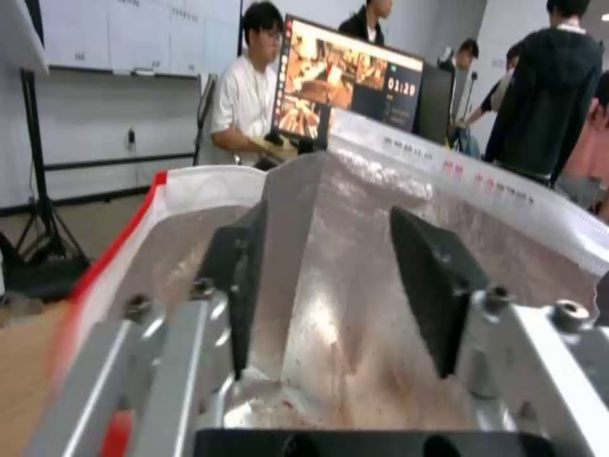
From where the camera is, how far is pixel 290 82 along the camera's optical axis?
4.594 feet

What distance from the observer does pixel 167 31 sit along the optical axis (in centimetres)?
282.0

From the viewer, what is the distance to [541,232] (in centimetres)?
25.4

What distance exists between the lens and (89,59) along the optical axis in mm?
2366

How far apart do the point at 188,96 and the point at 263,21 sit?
1749mm

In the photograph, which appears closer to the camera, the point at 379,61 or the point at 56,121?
the point at 379,61

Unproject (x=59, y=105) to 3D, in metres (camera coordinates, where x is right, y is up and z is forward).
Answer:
(-1.971, 0.753, 2.437)

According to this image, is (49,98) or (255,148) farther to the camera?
(49,98)

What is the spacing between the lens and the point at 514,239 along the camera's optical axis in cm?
27.0

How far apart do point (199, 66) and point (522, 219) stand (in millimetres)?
3420

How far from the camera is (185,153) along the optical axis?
3.435 metres

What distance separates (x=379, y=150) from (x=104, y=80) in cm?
304.8

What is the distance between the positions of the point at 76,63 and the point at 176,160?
1126mm

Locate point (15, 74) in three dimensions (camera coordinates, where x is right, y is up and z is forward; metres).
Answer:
(-2.042, 0.826, 2.146)

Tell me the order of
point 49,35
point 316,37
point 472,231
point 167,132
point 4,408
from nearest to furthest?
point 472,231
point 4,408
point 316,37
point 49,35
point 167,132

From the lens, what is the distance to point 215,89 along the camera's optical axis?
79.14 inches

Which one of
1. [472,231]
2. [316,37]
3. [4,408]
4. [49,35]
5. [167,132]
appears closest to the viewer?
[472,231]

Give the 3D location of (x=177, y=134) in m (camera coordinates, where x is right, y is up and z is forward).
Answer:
(-1.378, 0.775, 3.299)

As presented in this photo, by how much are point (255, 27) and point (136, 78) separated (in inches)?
62.24

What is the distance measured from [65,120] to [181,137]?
105.8 cm

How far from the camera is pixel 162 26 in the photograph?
277.1 centimetres

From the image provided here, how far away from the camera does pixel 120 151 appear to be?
2900 millimetres

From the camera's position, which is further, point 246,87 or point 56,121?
point 56,121
